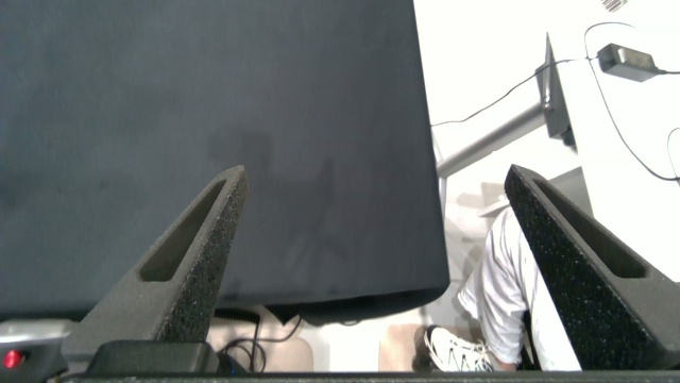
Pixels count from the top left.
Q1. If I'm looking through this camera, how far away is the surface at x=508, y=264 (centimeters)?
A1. 79.1

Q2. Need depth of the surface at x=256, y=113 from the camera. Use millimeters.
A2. 381

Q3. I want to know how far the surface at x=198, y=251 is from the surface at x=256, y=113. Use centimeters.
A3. 31.9

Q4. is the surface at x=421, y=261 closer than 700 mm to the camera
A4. yes

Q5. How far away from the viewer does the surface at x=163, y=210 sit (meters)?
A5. 0.325

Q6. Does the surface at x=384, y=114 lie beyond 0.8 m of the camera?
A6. no

